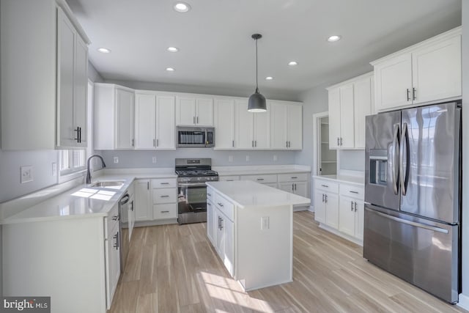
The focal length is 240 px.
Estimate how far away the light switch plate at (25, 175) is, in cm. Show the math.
Edges: (26, 165), (26, 182)
Real span ≈ 13.4 cm
Span in the image = 182 - 165 = 17 px
Depth = focal length * real span / span in the image = 240 * 13.4 / 17 = 189.2 cm
